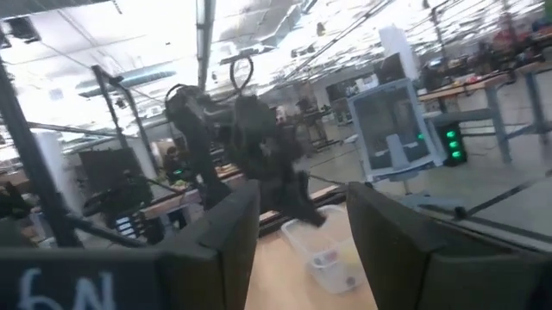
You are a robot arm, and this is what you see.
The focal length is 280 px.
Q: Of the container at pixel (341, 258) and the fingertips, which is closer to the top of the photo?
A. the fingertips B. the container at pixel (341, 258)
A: A
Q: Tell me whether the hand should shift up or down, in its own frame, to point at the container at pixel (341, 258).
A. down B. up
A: A
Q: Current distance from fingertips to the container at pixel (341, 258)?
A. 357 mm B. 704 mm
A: A
